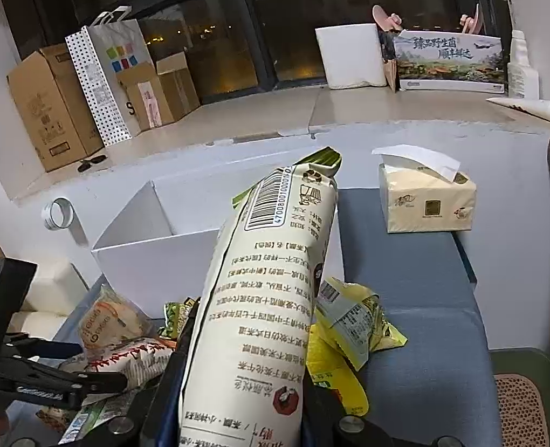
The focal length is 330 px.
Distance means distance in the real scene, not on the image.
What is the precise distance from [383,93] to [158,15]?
80.9cm

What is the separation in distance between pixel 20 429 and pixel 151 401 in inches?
15.04

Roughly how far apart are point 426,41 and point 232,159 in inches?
22.14

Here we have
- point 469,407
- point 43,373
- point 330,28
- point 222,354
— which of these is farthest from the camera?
point 330,28

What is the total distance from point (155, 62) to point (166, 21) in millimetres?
166

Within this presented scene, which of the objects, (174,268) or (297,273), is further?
(174,268)

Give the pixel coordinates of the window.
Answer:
(292, 12)

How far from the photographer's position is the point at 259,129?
613 millimetres

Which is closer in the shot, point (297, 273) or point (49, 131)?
point (297, 273)

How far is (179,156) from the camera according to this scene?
0.63 metres

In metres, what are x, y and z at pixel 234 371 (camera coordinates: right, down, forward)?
(-0.009, 0.036, 0.075)

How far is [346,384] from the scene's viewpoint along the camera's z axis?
0.814ft

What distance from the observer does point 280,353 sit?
0.260 feet

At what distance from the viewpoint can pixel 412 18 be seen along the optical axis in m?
0.83

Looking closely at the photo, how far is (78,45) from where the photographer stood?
2.438ft

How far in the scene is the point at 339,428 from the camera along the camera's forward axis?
70 millimetres

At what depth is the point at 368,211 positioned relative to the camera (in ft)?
1.71

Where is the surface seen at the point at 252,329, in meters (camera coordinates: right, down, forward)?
(-0.005, 0.027, 0.081)
